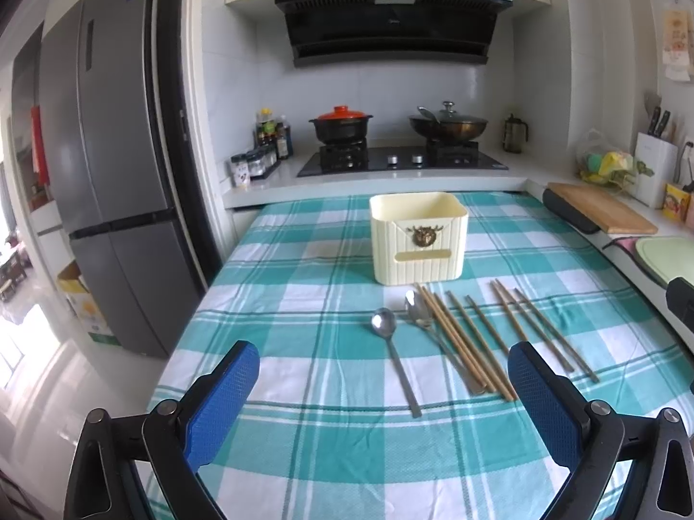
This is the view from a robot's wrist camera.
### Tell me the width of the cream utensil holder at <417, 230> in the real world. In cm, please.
15.6 centimeters

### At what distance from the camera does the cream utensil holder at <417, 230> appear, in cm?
46.7 centimeters

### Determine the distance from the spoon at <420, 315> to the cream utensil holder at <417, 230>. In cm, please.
13.3 centimeters

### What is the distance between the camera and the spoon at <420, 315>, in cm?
43.3 centimeters

